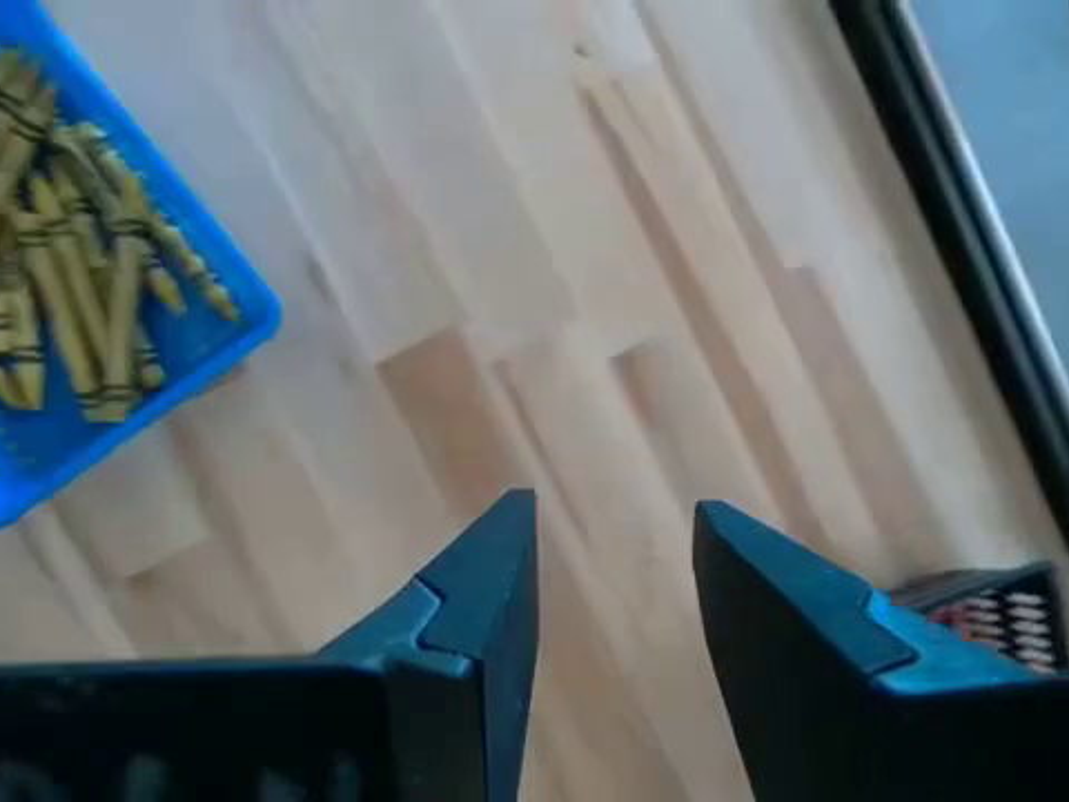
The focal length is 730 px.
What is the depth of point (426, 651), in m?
0.06
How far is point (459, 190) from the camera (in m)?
0.31
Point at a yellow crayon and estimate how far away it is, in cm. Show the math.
Location: (30, 237)
Opposite edges: (19, 207), (98, 418)
Apparent size = √((98 - 19)² + (418 - 207)²) = 225 px
Physical size ≈ 8.0 cm
Distance = focal length · physical size / apparent size = 730 · 8.0 / 225 = 26.0 cm
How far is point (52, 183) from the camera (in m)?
0.26
